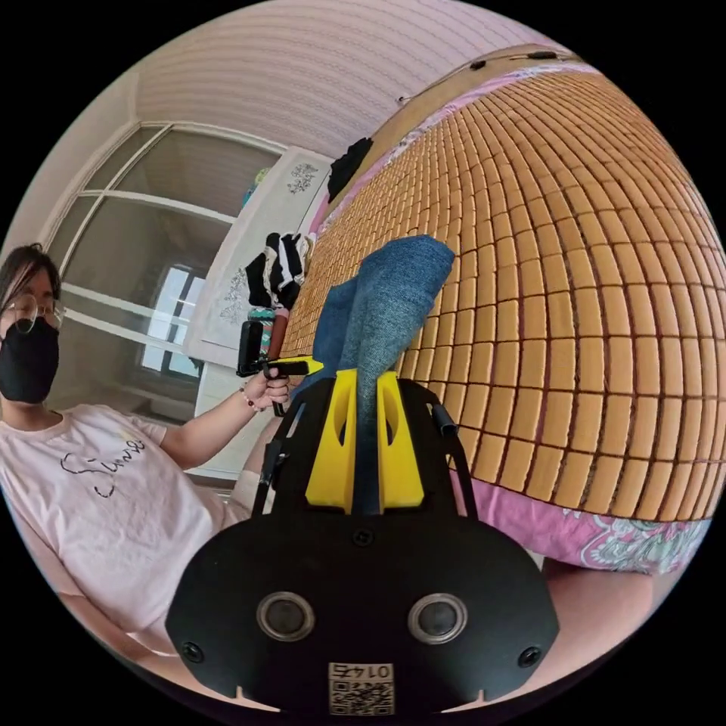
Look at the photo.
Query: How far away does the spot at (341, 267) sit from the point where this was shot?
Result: 56.2 cm
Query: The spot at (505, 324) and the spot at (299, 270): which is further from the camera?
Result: the spot at (299, 270)
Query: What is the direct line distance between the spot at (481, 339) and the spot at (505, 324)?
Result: 2.8 cm
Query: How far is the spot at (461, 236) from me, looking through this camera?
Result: 22.6 cm
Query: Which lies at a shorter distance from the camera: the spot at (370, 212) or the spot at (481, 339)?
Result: the spot at (481, 339)
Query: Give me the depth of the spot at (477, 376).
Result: 17.9 cm
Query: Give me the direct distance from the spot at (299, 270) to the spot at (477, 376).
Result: 98.8 cm
